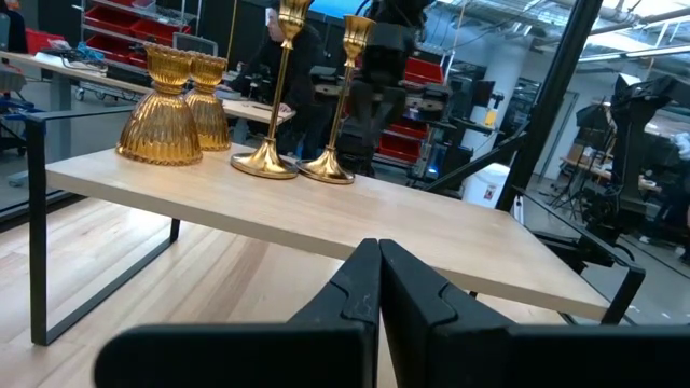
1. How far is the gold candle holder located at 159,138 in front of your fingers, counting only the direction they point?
190 mm
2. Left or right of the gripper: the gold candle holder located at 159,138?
left
